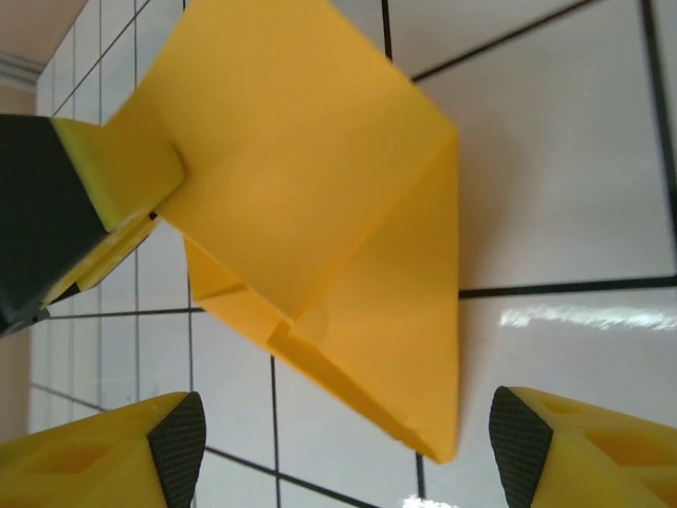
The spot at pixel (x=85, y=204) sits 12 cm from the camera.
The distance between the lens and the spot at pixel (x=516, y=240) is 16 cm.
In terms of distance to the camera, between the spot at pixel (x=318, y=294) and the spot at pixel (x=107, y=308) the larger belongs to the spot at pixel (x=107, y=308).
Measured from the camera, the spot at pixel (x=431, y=156) is 14 cm away.
The spot at pixel (x=567, y=145) is at a depth of 15 cm.
In this image, the depth of the spot at pixel (x=622, y=277) is roughly 14 cm.
Straight-line distance, the spot at pixel (x=107, y=308) to the spot at pixel (x=431, y=156): 42 cm.
